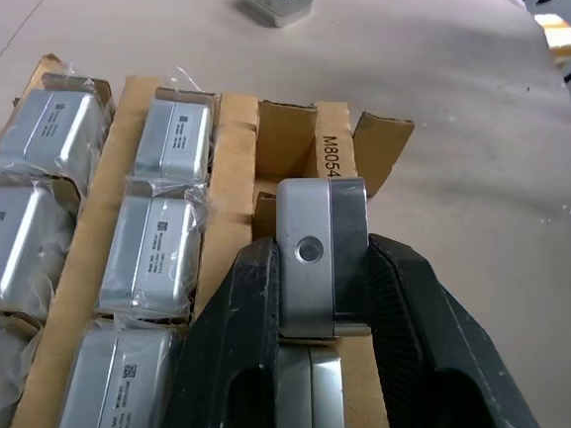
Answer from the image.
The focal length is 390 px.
- Order the spot at pixel <95, 173> and the spot at pixel <164, 339> by distance to the camera: which is closest?
- the spot at pixel <164, 339>
- How far does the spot at pixel <329, 202> lie from the point of view of this shot?
- 101 millimeters
- The spot at pixel <0, 310> vs the spot at pixel <436, 306>: is the first one nearer the camera? Write 1 for yes and 0 for no.
- 0
- Report the depth value at the spot at pixel <329, 207>.
- 101 millimeters
- Say how far the spot at pixel <329, 202> is from the spot at pixel <0, 310>.
- 93 millimeters
